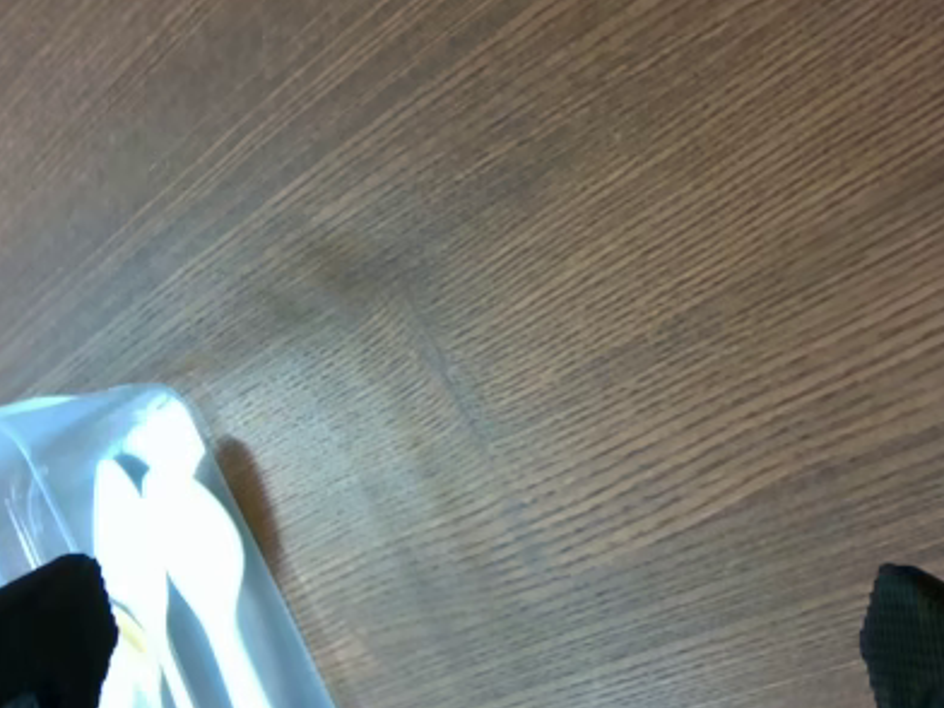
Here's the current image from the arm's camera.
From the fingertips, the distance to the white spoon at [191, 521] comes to 20 centimeters.
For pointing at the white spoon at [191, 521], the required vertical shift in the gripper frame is down.
